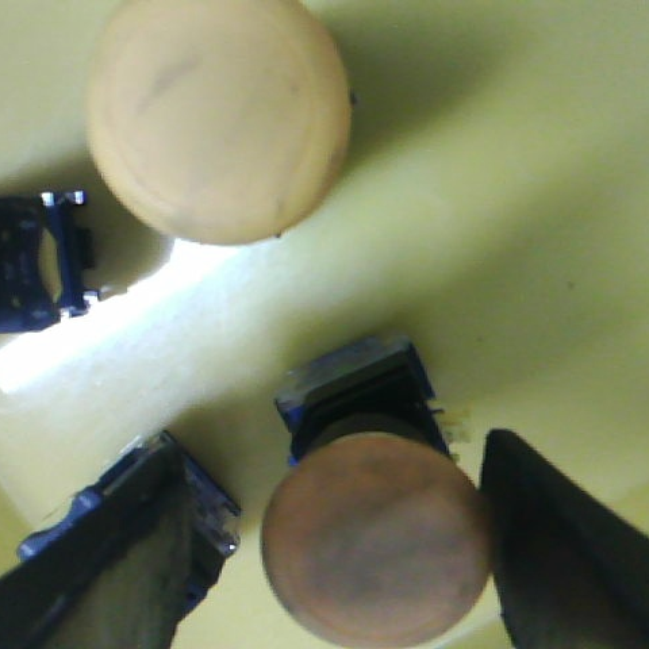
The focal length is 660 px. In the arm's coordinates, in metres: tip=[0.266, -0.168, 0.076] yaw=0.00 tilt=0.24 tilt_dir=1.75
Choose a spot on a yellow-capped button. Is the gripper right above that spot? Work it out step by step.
Yellow-capped button: at (373, 534)
Going straight down, the gripper lands at: (344, 491)
Error right in the picture ≈ 0.005 m
Error up in the picture ≈ -0.001 m
Picture right, in the arm's axes = (cos(yaw), sin(yaw)) = (cos(0.00), sin(0.00)) = (1.000, 0.000)
Picture up, in the arm's axes = (-sin(yaw), cos(yaw)) = (0.000, 1.000)
Move = error right * picture right + error up * picture up = 0.005 * (1.000, 0.000) + (-0.001) * (0.000, 1.000) = (0.005, -0.001) m
New position = tip + move = (0.266, -0.168) + (0.005, -0.001) = (0.271, -0.169) m
Length of the move = sqrt(0.005^2 + (-0.001)^2) = 0.005 m
Lined up (within 0.02 m)? 0.005 < 0.02, so yes
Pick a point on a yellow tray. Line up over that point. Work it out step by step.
Yellow tray: at (603, 203)
Going straight down, the gripper lands at: (344, 491)
Error right in the picture ≈ 0.064 m
Error up in the picture ≈ 0.050 m
Picture right, in the arm's axes = (cos(yaw), sin(yaw)) = (cos(0.00), sin(0.00)) = (1.000, 0.000)
Picture up, in the arm's axes = (-sin(yaw), cos(yaw)) = (0.000, 1.000)
Move = error right * picture right + error up * picture up = 0.064 * (1.000, 0.000) + 0.050 * (0.000, 1.000) = (0.064, 0.050) m
New position = tip + move = (0.266, -0.168) + (0.064, 0.050) = (0.330, -0.118) m
Length of the move = sqrt(0.064^2 + 0.050^2) = 0.081 m
Already lined up (within 0.02 m)? 0.081 >= 0.02, so no
